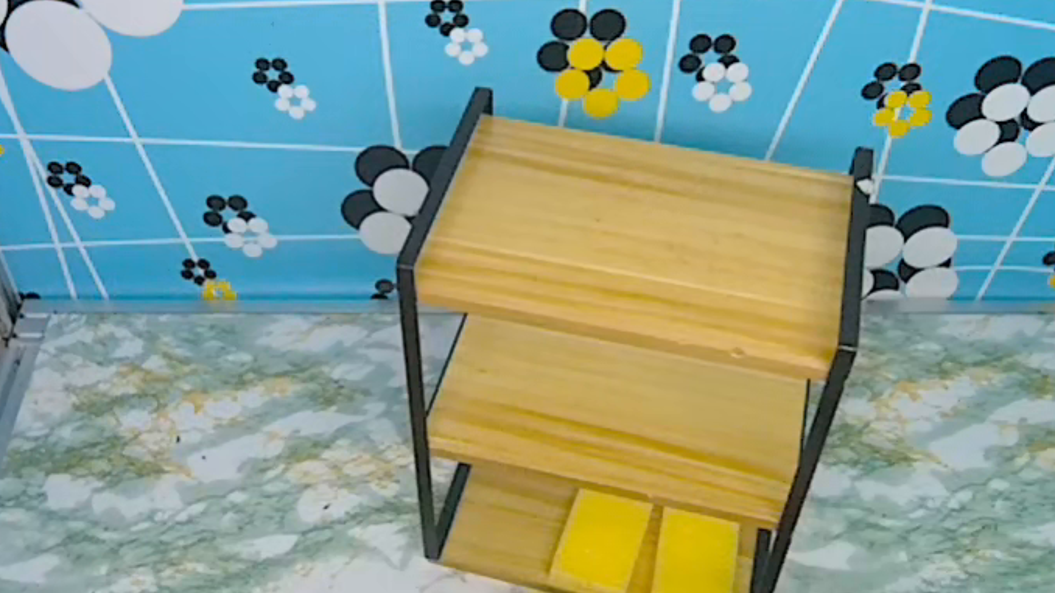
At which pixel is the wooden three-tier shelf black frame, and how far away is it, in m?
(588, 312), 0.755 m
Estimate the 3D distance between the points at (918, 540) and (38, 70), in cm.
91.1
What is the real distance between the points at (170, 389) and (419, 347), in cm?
45.2
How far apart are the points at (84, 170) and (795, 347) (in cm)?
74.6
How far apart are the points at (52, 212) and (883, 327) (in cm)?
87.6
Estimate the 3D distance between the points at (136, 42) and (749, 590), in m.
0.727
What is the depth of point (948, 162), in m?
1.125
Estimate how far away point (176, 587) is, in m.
1.017
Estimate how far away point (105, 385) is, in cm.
116.7
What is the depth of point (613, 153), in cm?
86.0
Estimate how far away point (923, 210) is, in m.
1.176
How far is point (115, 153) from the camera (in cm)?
112.3
